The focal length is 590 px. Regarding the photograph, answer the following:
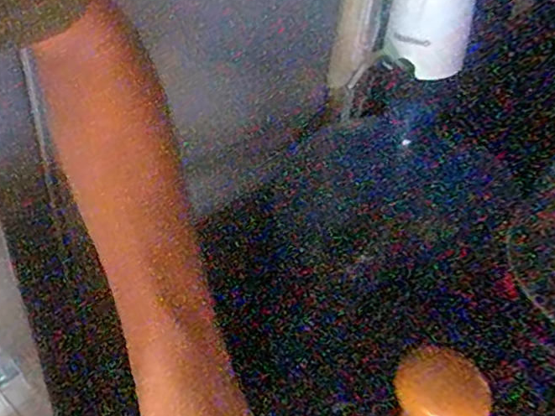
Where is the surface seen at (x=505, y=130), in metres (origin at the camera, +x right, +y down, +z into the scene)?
(0.181, -0.063, 0.501)

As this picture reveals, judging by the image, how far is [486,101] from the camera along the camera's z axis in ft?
1.676

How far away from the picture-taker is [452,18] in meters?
0.500

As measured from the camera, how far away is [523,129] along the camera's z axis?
0.483m

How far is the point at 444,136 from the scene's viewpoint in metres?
0.533

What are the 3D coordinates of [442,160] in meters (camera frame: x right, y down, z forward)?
(0.142, -0.042, 0.533)

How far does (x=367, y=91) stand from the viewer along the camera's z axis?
0.591 m

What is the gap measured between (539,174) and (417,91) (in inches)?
4.91

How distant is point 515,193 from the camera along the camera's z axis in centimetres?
49.6

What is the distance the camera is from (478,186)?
0.513 metres

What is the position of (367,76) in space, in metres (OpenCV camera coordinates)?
(0.089, -0.127, 0.584)

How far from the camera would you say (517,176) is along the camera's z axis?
0.496m

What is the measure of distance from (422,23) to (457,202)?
0.154 m

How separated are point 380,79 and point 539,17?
0.156 m

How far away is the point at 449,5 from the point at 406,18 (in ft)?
0.145

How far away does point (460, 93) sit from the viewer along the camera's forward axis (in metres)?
0.524
